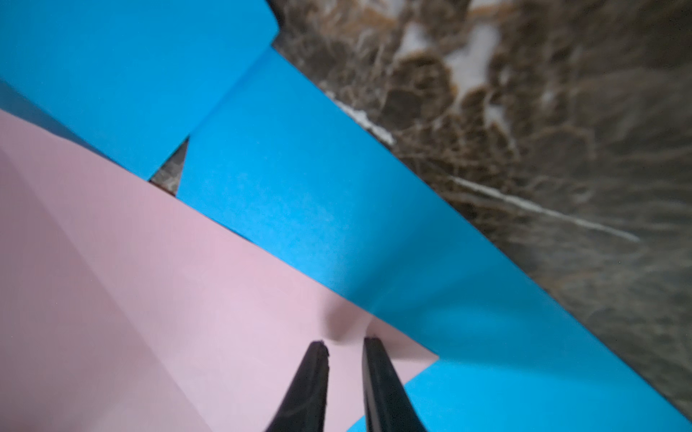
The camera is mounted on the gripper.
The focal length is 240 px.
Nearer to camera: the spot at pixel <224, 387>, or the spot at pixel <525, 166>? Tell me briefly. The closer one is the spot at pixel <525, 166>.
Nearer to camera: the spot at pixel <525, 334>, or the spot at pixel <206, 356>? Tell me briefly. The closer one is the spot at pixel <525, 334>.
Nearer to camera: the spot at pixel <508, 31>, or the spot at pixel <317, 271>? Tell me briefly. The closer one is the spot at pixel <508, 31>.
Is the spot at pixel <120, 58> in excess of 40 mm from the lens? Yep.
